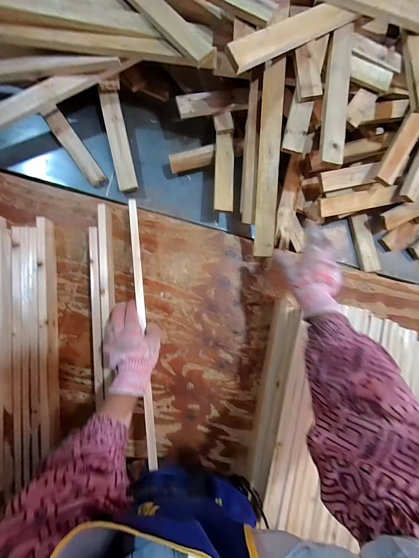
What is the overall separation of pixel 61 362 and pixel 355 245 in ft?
2.347

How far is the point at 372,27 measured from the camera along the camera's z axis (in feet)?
1.869

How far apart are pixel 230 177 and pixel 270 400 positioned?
47.4cm

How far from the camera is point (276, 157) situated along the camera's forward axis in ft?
1.591

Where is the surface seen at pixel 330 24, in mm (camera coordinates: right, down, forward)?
(226, -477, 461)

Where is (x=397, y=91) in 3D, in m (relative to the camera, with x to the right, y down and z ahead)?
(0.421, -0.421, 0.551)

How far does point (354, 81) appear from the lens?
1.648 feet

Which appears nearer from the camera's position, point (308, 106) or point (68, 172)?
point (308, 106)

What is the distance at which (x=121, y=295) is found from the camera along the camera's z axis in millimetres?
528

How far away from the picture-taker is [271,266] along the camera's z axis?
560 mm

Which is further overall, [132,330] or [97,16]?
[97,16]

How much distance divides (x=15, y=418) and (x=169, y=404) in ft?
0.924

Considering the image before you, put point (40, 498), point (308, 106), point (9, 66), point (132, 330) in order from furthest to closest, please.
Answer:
point (9, 66) > point (308, 106) > point (132, 330) > point (40, 498)

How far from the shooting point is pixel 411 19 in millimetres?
489

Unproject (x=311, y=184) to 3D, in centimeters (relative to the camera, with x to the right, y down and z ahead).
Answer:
(24.2, -22.3, 58.3)

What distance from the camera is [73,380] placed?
1.646ft

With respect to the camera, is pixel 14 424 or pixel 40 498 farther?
pixel 14 424

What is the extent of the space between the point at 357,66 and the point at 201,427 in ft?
2.586

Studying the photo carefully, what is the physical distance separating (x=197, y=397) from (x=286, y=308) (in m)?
0.268

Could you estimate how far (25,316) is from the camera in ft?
1.547

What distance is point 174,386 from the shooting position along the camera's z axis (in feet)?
1.709

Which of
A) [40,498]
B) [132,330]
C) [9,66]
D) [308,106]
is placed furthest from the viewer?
[9,66]

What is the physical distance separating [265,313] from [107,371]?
348 millimetres
